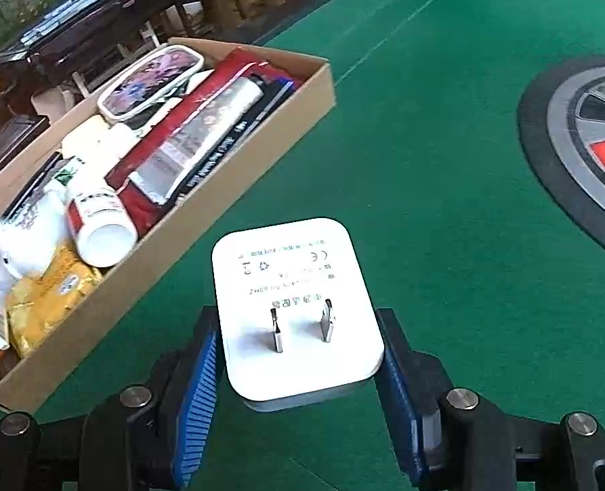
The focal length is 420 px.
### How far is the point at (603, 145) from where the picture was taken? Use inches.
The depth is 7.9 in.

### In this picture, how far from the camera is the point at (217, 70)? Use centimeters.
The depth is 28.0 cm.

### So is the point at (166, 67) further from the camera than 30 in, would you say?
no

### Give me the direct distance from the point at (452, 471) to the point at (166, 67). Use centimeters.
Estimated: 36.6 cm.

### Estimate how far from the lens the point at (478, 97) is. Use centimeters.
Maybe 26.2 cm.

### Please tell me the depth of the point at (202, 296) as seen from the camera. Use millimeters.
Roughly 217 mm from the viewpoint.

